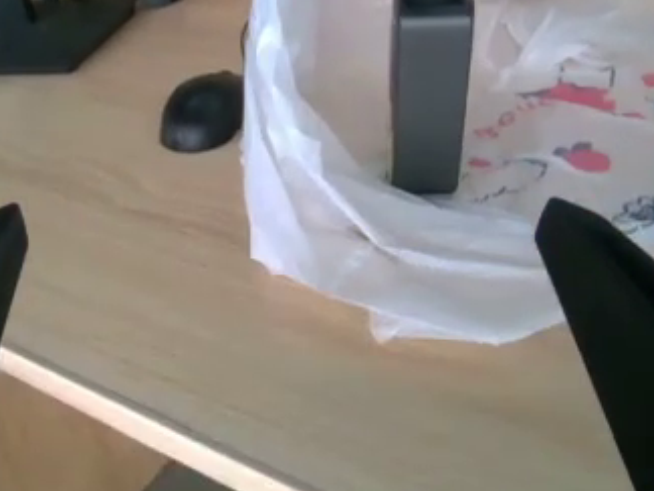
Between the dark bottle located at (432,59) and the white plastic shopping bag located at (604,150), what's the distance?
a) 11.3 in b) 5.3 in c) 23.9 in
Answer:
b
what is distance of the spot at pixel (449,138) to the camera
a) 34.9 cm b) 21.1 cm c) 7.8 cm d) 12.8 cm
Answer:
a
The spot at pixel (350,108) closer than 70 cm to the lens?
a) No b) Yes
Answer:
b
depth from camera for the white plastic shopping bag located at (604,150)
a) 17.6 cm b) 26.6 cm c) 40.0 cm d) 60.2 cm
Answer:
c
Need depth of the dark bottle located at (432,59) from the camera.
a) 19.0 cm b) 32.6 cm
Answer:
b
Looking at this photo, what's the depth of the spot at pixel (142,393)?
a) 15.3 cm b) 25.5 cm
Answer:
b
